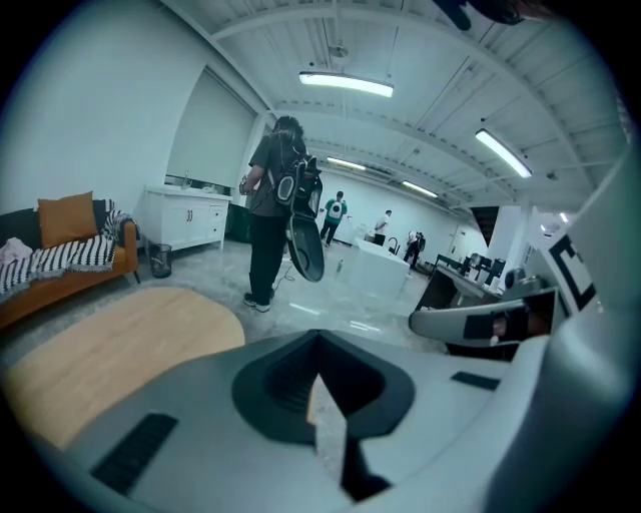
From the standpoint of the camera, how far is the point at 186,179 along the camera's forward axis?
1469 mm

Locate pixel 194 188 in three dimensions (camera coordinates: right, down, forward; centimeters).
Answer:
(-169.3, -92.5, 161.9)

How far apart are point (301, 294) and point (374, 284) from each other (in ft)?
3.445

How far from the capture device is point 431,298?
1523 mm

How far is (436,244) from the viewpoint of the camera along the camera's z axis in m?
4.719

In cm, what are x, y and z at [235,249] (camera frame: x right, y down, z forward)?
(-129.3, -10.2, 218.1)

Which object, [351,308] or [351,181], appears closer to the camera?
[351,308]

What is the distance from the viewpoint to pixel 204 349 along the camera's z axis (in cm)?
31.2

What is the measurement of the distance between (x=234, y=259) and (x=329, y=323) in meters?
1.481

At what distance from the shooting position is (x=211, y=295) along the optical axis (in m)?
1.108

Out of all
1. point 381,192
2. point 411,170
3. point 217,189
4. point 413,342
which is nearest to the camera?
point 413,342

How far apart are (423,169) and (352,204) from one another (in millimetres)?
2417

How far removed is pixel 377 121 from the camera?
78.30 inches

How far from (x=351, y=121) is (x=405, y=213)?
3.439 m

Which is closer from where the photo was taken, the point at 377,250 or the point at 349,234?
the point at 377,250

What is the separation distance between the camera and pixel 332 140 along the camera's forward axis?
3.432 meters

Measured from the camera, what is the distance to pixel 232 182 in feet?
8.284
